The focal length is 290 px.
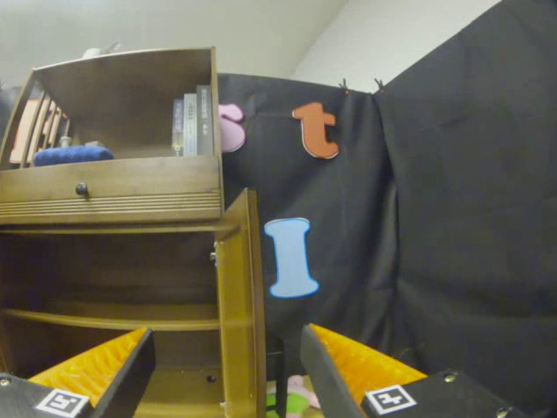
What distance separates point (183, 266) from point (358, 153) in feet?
2.87

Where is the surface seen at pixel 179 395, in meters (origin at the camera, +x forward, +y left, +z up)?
(0.584, 0.243, -0.589)

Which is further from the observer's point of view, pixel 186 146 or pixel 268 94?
pixel 268 94

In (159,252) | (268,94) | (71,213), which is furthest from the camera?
(268,94)

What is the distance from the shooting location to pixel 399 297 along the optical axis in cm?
102.1

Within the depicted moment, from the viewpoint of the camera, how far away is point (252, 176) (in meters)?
1.01

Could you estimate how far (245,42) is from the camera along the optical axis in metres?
2.03

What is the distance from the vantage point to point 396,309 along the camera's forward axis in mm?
1021

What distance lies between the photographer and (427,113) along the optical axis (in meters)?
1.02

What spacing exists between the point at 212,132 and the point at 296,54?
2139 mm

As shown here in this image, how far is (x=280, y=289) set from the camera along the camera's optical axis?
92.2 cm

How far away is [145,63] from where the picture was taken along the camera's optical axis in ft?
2.28

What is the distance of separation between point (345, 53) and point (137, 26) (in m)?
1.60

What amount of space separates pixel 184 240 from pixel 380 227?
2.475 ft

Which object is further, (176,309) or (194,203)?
(176,309)

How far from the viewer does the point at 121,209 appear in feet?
1.59

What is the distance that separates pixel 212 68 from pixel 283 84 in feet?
1.85

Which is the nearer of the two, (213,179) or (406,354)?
(213,179)

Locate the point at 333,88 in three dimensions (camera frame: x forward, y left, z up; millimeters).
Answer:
(1270, -293, 670)

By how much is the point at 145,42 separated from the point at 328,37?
1.51 m

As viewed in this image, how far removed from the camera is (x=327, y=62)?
1.87m

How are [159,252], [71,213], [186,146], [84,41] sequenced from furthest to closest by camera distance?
[84,41] > [159,252] > [186,146] > [71,213]

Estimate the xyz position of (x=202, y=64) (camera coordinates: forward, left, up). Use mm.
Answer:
(759, 216, 520)
